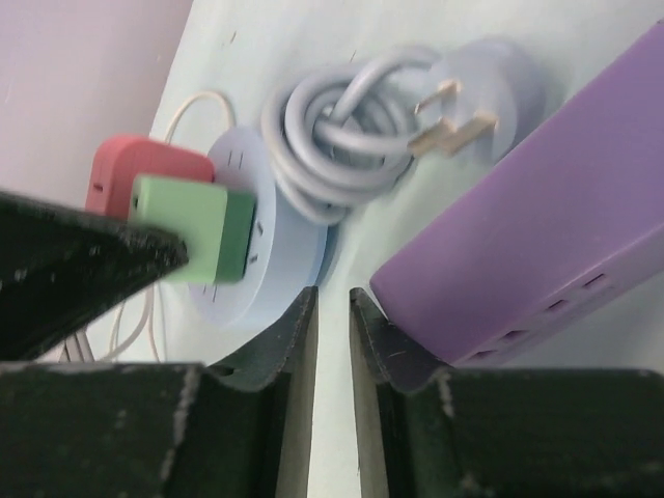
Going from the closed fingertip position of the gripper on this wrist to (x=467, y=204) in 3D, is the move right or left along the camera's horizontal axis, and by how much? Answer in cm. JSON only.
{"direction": "right", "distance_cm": 3.7}

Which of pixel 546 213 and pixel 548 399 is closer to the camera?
pixel 548 399

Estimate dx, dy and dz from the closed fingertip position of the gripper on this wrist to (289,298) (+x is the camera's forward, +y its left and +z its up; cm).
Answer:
(2.9, 1.7, -0.6)

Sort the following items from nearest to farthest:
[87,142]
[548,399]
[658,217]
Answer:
[548,399] < [658,217] < [87,142]

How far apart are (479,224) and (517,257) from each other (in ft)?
0.043

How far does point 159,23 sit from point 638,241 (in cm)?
42.7

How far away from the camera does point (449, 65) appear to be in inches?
5.17

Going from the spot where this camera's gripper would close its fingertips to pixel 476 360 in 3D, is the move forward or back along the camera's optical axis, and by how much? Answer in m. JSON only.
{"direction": "back", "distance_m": 0.037}

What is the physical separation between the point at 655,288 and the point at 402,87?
0.366 feet

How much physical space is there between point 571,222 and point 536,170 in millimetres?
15

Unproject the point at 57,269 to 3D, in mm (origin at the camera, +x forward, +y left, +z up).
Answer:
(125, 86, -8)

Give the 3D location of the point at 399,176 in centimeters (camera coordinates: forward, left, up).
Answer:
(17.3, -2.9, 2.9)

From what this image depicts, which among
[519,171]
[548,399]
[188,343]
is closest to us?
[548,399]

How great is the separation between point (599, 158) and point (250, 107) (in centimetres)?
22.4

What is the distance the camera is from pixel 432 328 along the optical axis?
0.109m

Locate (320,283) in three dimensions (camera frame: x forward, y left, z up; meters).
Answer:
(0.195, 0.006, -0.018)

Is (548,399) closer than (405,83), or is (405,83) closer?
(548,399)

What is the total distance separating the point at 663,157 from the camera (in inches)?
3.20

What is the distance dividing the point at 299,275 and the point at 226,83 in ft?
0.624

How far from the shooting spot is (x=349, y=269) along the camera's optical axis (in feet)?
0.602

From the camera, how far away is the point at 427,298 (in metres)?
0.111

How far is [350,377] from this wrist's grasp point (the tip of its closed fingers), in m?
0.046

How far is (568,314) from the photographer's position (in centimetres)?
10.6

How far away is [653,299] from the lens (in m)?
0.104

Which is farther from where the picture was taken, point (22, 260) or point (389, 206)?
point (389, 206)

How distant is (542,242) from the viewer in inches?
3.74

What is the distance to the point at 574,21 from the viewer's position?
13.3cm
